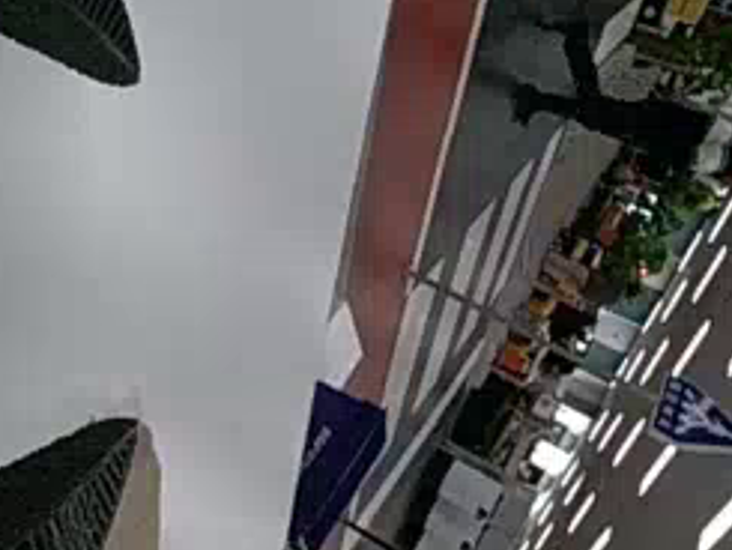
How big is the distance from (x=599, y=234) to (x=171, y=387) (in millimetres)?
10053

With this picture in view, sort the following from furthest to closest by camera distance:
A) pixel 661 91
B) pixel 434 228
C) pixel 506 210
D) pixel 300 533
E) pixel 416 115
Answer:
pixel 661 91
pixel 506 210
pixel 434 228
pixel 416 115
pixel 300 533

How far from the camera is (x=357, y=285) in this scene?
335.2 cm

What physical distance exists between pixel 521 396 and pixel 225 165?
30.821 feet

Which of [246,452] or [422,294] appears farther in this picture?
[422,294]

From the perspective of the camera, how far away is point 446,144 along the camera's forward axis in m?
3.536

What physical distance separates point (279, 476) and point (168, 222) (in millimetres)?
454

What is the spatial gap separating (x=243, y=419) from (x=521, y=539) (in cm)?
886.4

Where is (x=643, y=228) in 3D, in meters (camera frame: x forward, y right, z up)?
(10.252, 4.516, 0.751)

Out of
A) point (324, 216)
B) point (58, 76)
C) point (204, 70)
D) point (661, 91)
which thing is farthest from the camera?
point (661, 91)

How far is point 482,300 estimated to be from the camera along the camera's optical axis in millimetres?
6576

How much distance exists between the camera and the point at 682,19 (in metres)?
7.431

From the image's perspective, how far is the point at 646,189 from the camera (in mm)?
10334

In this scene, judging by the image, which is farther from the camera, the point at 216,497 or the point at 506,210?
the point at 506,210

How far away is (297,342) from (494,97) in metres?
3.539

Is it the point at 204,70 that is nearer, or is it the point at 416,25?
the point at 204,70

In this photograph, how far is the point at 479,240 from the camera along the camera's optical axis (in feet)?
17.115

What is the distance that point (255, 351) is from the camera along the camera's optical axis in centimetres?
55.6

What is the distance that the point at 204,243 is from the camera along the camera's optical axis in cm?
42.0

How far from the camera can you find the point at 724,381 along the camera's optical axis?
6.519 m

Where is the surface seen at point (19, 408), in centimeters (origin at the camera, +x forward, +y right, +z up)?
(34.6, -18.0, -6.9)

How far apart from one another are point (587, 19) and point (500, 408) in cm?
571.6

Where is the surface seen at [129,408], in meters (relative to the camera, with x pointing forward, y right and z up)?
(0.435, -0.154, -0.087)
